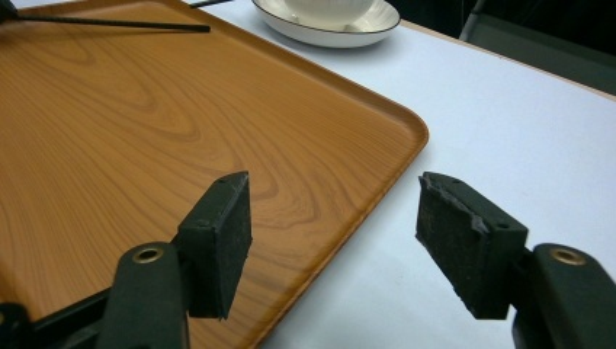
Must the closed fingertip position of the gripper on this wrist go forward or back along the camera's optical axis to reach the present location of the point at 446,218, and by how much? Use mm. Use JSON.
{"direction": "back", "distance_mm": 26}

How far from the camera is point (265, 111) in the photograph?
260 millimetres

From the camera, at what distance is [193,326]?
14.1 cm

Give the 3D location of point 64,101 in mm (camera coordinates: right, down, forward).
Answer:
(-179, -54, 231)

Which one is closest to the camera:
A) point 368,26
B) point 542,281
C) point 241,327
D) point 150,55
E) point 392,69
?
point 542,281

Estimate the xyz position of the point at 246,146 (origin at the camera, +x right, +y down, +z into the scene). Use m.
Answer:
(-0.044, -0.020, 0.229)

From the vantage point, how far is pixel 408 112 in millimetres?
269

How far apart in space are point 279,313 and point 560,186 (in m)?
0.244

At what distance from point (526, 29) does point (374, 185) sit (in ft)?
4.905

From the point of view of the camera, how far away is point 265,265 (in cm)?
16.7

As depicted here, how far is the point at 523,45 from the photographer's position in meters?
1.305

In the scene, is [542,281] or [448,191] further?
[448,191]

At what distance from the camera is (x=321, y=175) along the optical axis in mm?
219

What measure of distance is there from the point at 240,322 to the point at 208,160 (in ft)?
0.359

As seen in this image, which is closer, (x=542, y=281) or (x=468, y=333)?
(x=542, y=281)

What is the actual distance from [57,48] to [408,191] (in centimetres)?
32.7

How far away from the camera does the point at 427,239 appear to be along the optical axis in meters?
0.100

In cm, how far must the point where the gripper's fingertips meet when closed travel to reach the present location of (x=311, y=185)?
9.9

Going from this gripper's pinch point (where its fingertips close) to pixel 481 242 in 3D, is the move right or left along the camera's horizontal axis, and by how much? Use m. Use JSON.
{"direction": "right", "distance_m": 0.031}

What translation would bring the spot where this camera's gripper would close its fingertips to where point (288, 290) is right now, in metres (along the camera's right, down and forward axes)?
(-0.018, 0.052, 0.047)

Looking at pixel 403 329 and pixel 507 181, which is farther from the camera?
pixel 507 181

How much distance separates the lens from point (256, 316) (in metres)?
0.148

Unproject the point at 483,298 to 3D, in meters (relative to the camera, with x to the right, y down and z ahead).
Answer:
(0.042, 0.030, 0.075)

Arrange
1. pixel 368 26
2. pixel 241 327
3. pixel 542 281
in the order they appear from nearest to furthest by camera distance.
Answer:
pixel 542 281
pixel 241 327
pixel 368 26

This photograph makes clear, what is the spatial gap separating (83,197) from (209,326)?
10.8 cm

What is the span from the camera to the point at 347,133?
25.6 cm
